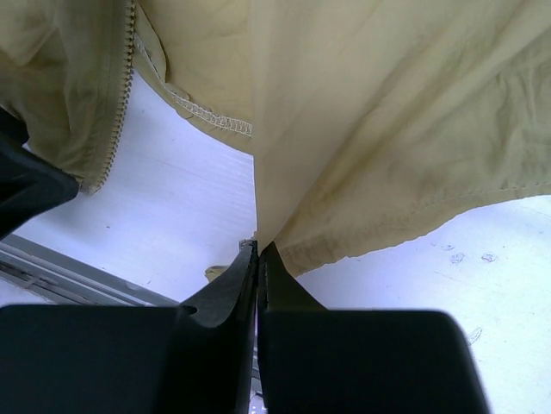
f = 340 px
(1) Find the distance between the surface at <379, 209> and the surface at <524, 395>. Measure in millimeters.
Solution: ~147 mm
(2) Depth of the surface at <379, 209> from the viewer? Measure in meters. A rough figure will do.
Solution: ~0.17 m
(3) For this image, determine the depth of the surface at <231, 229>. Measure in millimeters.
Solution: ~200 mm
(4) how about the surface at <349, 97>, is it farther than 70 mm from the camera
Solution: Yes
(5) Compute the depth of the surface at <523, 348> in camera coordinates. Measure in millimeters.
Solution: ~187 mm
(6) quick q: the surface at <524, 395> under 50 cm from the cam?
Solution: Yes
